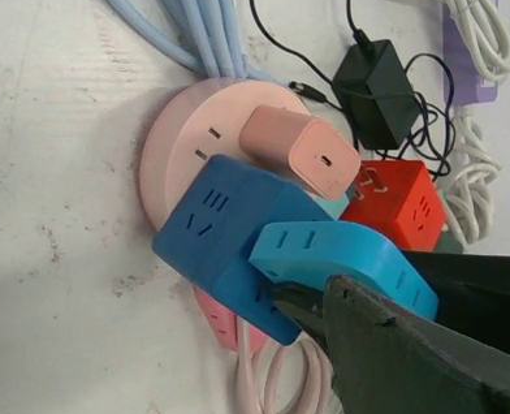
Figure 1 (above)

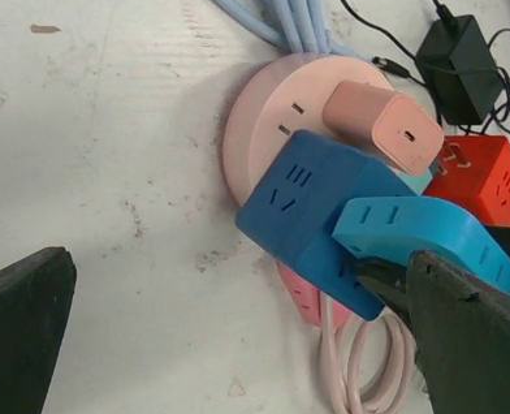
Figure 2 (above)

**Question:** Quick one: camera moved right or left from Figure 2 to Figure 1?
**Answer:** Right.

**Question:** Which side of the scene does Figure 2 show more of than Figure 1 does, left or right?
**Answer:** Left.

